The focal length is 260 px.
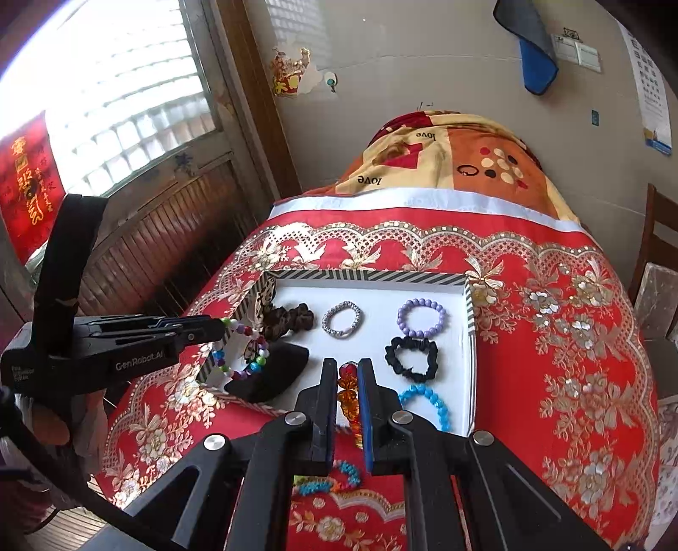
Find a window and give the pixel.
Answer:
(106, 106)

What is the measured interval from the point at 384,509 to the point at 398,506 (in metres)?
0.01

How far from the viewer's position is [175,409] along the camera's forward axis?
1.017 ft

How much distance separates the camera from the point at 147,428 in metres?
0.29

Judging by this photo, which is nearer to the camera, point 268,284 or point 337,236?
point 268,284

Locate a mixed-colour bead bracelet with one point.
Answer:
[241,352]

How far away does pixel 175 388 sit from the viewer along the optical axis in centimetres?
33.8

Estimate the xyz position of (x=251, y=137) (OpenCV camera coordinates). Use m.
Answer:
(-0.288, -0.523, 0.686)

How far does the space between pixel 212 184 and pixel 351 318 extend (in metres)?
0.57

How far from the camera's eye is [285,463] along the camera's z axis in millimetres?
56

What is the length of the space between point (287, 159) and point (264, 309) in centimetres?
69.1

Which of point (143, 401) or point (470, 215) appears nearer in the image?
point (143, 401)

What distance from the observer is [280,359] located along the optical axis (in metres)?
0.30

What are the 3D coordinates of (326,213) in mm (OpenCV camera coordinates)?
(-30, -185, 534)

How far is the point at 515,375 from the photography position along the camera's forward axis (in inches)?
9.80

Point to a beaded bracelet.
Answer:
(326, 477)

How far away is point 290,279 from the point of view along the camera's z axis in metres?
0.44

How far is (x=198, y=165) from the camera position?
0.55 meters

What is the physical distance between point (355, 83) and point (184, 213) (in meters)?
0.61

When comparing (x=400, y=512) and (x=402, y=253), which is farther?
(x=402, y=253)
